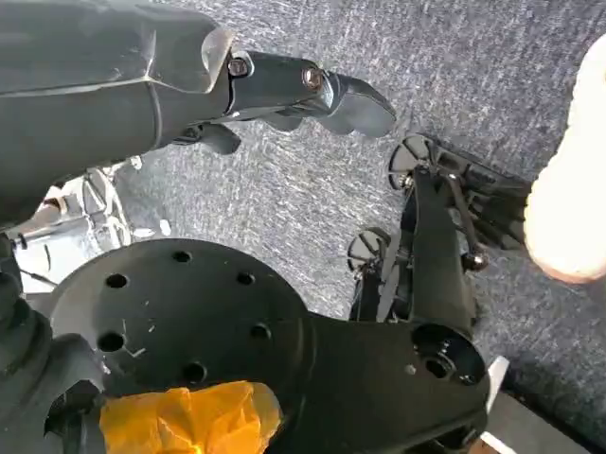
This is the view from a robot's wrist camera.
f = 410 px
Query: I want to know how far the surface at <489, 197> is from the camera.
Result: approximately 48.9 centimetres
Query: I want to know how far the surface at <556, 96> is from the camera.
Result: approximately 44.0 centimetres
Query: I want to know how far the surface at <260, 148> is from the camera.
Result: approximately 72.6 centimetres
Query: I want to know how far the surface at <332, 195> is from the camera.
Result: approximately 66.2 centimetres
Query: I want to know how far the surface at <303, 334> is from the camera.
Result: approximately 16.5 centimetres
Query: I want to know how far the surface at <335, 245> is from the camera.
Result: approximately 69.0 centimetres
